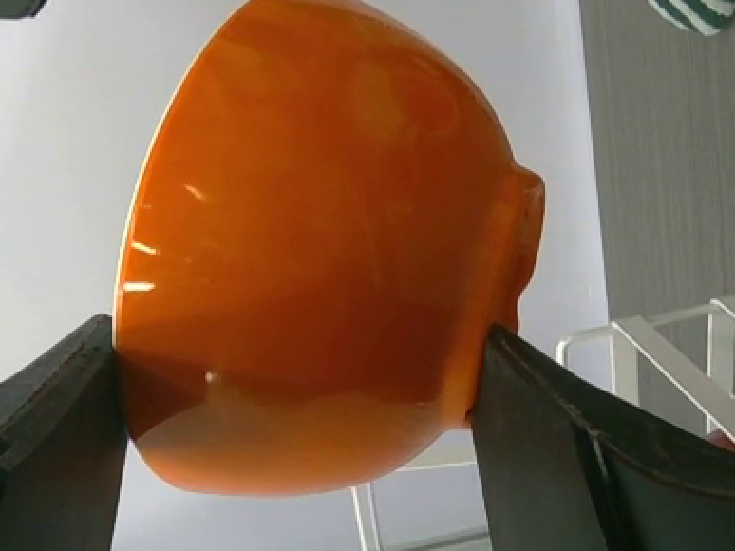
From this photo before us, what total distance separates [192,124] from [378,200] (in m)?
0.03

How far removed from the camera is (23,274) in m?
0.64

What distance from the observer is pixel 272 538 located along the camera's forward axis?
78.1 cm

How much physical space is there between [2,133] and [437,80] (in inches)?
22.40

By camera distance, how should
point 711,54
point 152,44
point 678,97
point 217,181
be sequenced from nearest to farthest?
1. point 217,181
2. point 711,54
3. point 678,97
4. point 152,44

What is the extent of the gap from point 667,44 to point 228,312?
44.8 cm

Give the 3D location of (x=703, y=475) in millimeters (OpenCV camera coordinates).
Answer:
(32, 19, 74)

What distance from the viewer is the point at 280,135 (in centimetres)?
12.2

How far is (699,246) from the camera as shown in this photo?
50.4 cm

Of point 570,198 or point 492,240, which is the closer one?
point 492,240

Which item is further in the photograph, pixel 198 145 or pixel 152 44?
pixel 152 44

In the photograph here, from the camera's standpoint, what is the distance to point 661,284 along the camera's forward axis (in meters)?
0.57

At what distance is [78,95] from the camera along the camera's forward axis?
1.978ft

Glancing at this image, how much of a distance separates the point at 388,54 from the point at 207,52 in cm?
3.3

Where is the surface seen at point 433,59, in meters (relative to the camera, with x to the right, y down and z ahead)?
(0.013, -0.041, 0.142)

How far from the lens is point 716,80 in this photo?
17.24 inches

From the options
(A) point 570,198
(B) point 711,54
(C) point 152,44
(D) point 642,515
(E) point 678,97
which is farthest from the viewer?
(A) point 570,198

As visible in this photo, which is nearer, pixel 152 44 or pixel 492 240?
pixel 492 240

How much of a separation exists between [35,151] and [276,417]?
56.9 centimetres

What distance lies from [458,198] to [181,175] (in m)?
0.05

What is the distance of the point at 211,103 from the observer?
123mm

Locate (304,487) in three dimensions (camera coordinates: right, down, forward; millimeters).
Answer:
(-12, 39, 140)

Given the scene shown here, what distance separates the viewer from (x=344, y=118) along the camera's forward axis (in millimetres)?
125
